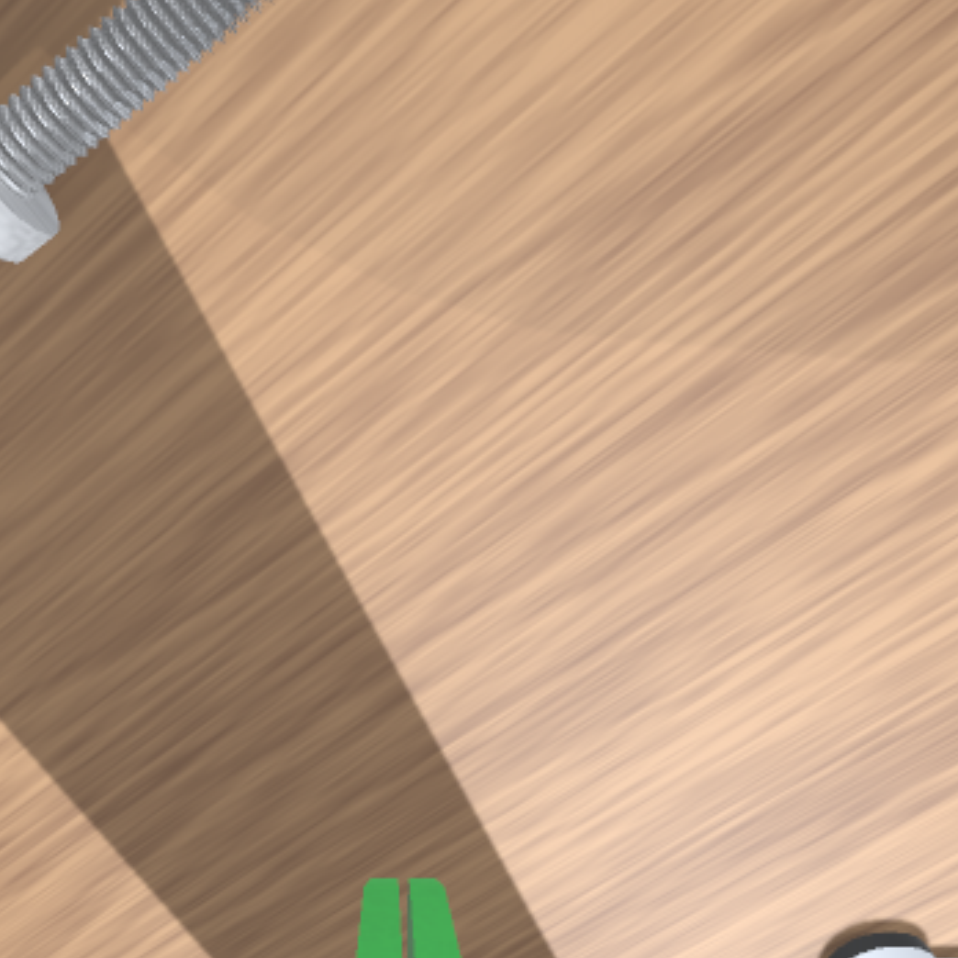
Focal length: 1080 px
Q: The bolt located at (83, 94) and point (868, 604), which one is more close to the robot fingers?
A: the bolt located at (83, 94)
Q: fingertips—point (491, 279) distance?
A: 0.09 meters
